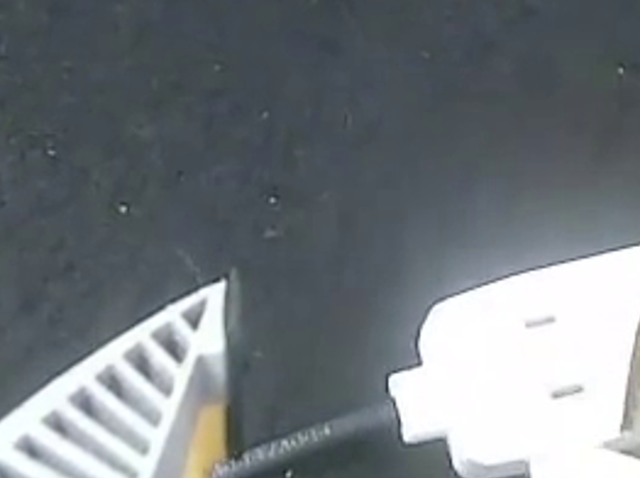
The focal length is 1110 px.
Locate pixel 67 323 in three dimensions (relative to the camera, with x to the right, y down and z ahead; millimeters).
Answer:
(-44, 15, 199)

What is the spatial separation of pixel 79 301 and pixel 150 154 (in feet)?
0.102

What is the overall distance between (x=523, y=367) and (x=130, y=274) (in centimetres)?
7.1

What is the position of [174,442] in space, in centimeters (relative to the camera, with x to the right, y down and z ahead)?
(-1.4, 1.9, 10.7)

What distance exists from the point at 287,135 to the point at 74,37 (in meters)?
0.048

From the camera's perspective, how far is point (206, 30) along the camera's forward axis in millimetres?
224

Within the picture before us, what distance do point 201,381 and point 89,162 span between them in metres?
0.104

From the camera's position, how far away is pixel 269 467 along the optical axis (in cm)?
19.1

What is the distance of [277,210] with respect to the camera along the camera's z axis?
0.687 feet

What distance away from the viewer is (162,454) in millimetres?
102

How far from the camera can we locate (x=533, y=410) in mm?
184

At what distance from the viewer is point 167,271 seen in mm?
204

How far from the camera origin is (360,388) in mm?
197

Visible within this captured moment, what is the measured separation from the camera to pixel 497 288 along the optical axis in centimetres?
19.5

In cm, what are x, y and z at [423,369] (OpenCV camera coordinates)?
(1.8, 2.2, 19.5)

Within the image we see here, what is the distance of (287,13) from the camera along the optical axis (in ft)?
0.745

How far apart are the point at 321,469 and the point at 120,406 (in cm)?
9.0

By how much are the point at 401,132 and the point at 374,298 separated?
3.5cm
